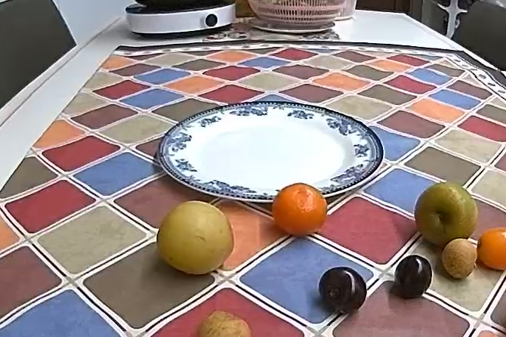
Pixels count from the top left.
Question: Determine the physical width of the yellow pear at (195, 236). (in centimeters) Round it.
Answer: 5 centimeters

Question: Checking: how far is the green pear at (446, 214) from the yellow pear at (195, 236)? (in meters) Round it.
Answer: 0.18 meters

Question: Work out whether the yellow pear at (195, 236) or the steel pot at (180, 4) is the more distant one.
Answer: The steel pot

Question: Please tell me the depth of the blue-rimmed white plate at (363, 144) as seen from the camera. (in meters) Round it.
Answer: 0.45 meters

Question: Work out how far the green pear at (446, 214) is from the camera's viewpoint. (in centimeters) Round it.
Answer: 31 centimeters

